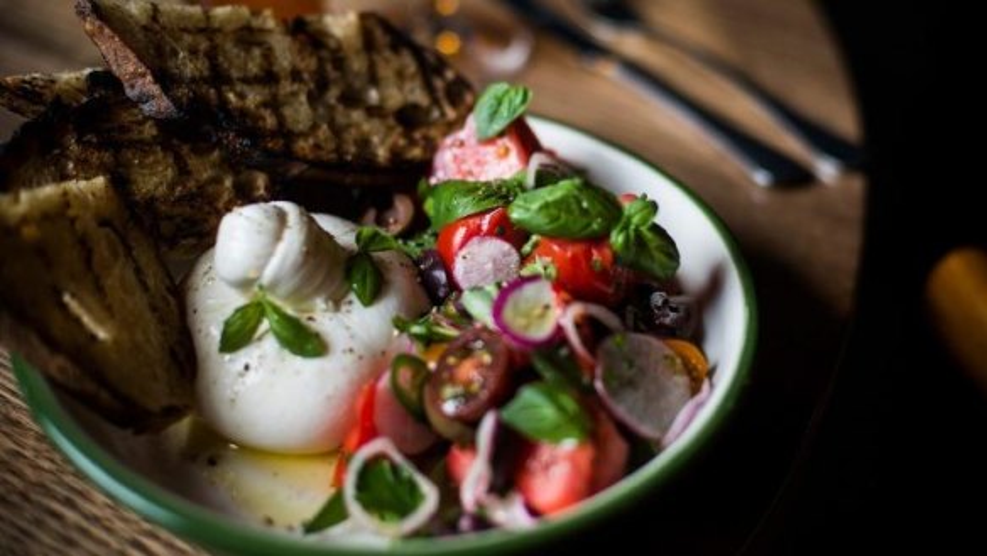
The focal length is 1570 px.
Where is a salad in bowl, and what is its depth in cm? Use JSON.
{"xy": [450, 354], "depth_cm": 46.4}
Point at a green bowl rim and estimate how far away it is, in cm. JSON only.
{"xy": [271, 543], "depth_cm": 42.4}
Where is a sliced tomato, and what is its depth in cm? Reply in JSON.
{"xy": [484, 152], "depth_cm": 55.7}
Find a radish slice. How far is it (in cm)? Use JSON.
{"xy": [641, 382], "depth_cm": 47.3}
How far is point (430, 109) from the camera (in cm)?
58.9
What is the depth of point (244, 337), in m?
0.485
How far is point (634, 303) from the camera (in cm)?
51.1
